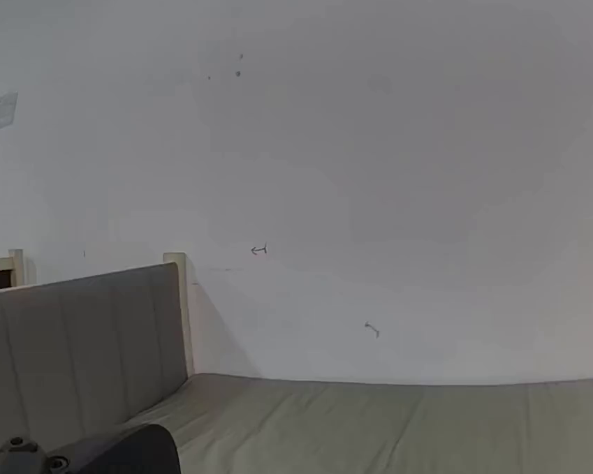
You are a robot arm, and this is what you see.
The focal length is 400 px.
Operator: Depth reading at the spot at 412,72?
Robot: around 103.2 centimetres
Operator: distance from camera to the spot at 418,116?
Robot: around 103.2 centimetres
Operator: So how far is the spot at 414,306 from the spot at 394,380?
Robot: around 23.1 centimetres
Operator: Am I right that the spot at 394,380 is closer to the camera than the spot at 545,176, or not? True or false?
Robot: false
